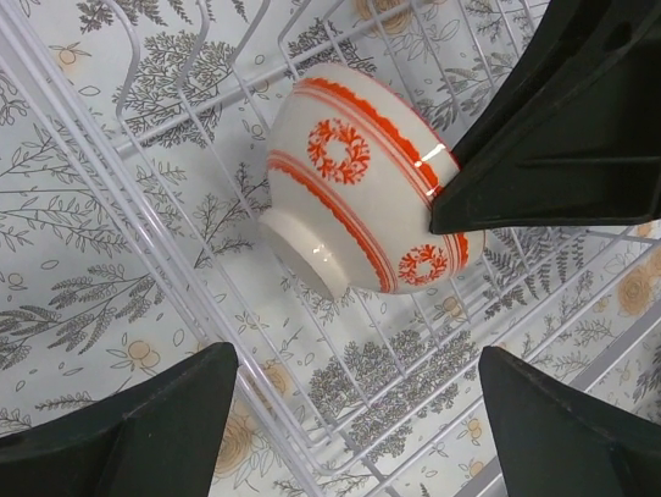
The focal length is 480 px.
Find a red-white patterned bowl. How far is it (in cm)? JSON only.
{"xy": [359, 167], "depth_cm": 16.9}
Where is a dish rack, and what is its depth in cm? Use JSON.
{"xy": [315, 438], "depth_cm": 30.9}
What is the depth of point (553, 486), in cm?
9.6
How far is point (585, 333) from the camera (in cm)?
40.2
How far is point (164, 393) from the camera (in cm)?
10.0
